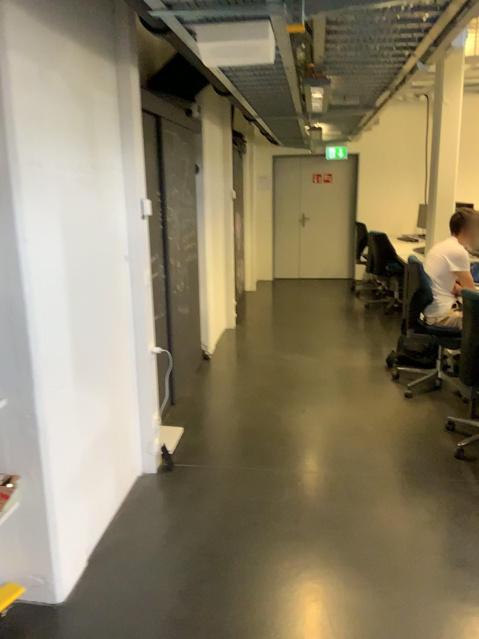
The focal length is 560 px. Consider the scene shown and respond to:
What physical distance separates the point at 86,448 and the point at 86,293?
2.17 feet

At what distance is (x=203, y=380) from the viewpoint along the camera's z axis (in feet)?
15.1

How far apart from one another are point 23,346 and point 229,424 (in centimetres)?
202

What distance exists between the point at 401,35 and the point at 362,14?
1.66 feet

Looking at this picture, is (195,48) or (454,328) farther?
(454,328)

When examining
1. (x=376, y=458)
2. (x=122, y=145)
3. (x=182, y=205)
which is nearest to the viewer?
(x=122, y=145)

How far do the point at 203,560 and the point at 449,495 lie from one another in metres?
1.31

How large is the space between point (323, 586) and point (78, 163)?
1971 millimetres

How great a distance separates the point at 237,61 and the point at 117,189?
877 millimetres

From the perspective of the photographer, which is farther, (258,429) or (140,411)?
(258,429)

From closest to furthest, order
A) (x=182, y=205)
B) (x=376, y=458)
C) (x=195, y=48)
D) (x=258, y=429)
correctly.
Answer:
(x=195, y=48) < (x=376, y=458) < (x=258, y=429) < (x=182, y=205)

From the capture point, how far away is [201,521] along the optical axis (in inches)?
106

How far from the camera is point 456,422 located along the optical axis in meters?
3.53

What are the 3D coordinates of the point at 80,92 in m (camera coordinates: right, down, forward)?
(-0.65, -0.93, 2.26)

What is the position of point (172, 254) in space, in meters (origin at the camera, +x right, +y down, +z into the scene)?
(-0.47, -0.46, 3.92)

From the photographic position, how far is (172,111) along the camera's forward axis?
3.77m

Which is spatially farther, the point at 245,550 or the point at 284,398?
the point at 284,398

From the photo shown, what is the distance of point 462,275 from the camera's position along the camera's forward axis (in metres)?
4.01

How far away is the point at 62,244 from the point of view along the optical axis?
213cm

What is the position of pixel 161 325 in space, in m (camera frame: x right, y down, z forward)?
(-0.54, 0.04, 3.87)

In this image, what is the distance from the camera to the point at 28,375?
198cm

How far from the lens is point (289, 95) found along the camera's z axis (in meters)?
3.28

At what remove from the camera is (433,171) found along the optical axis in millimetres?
4719
